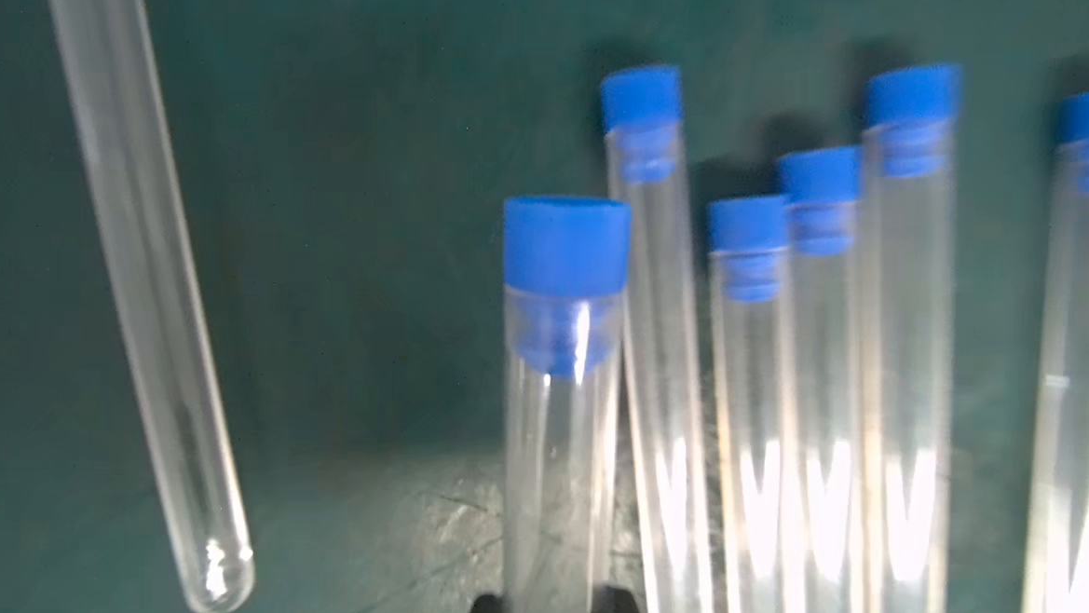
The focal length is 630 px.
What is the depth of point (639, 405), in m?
0.138
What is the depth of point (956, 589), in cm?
14.7
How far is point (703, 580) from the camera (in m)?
0.142
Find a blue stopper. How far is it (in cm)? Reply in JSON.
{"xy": [913, 100], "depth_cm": 12.8}
